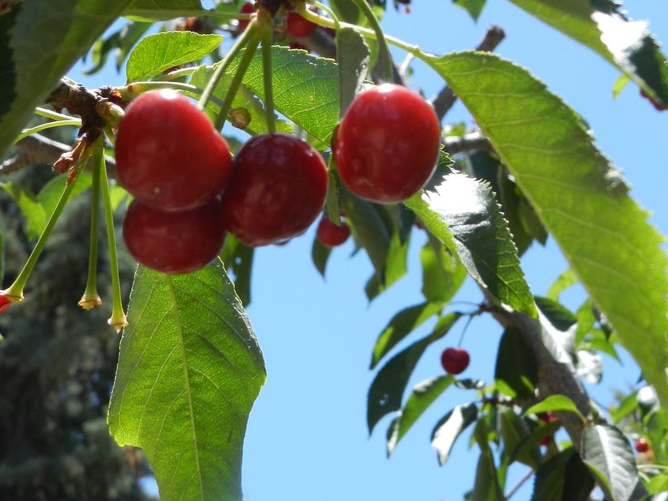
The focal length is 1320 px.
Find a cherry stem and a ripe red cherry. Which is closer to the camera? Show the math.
Cherry stem: at (112, 238), depth ≈ 25.5 cm
Ripe red cherry: at (170, 152), depth ≈ 20.3 cm
Depths: 20.3 < 25.5
Closer to the camera: ripe red cherry
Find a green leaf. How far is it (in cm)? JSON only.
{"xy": [573, 200], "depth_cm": 20.7}
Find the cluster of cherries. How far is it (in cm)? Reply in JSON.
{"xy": [258, 174], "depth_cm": 21.1}
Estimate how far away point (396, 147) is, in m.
0.210
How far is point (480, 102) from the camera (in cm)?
21.9
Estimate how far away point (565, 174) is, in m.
0.207
